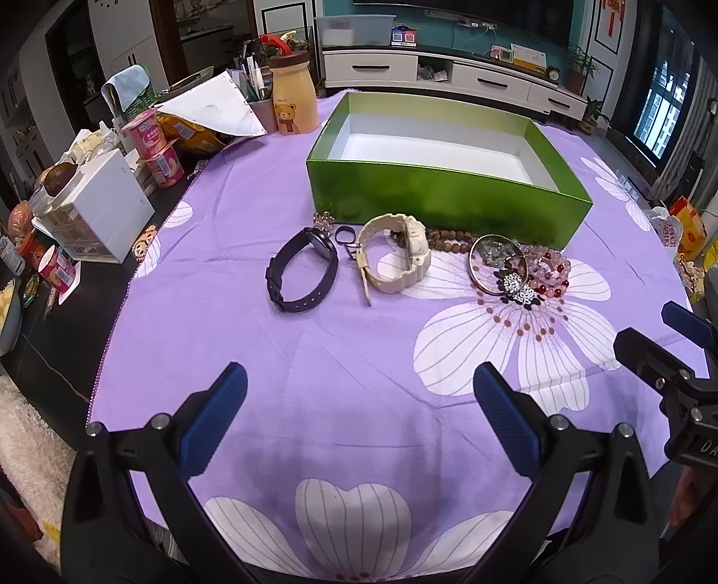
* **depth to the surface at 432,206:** 237 millimetres
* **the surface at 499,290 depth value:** 224 millimetres
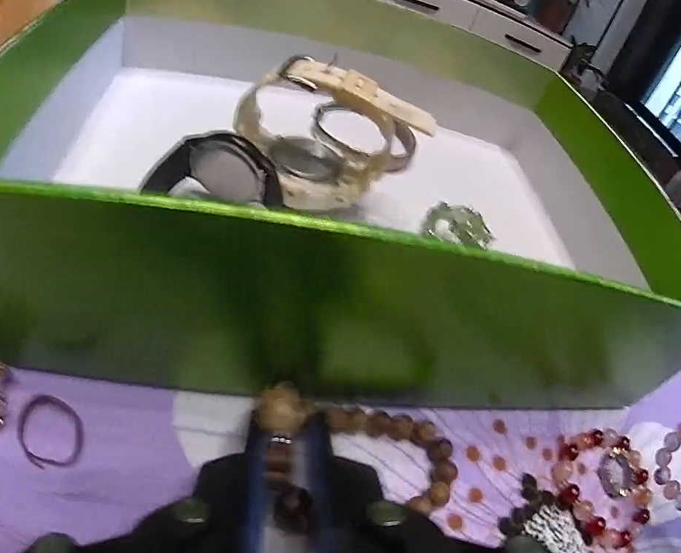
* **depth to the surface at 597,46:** 2143 millimetres
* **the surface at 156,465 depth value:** 108 millimetres
